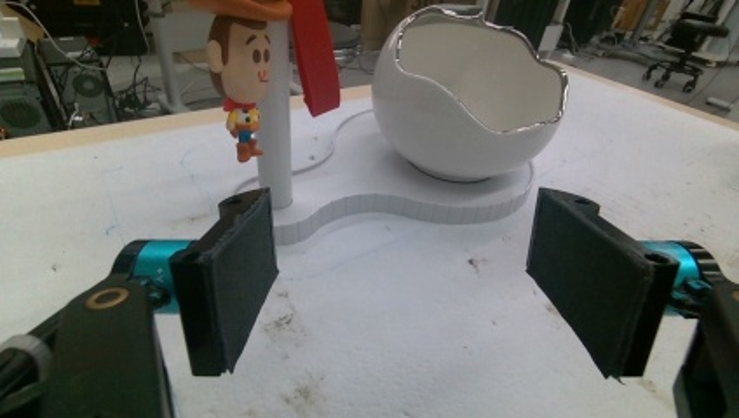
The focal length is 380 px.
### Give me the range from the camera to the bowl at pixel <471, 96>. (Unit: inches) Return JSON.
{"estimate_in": 12.7}

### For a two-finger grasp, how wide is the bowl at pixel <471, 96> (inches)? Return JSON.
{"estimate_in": 4.8}

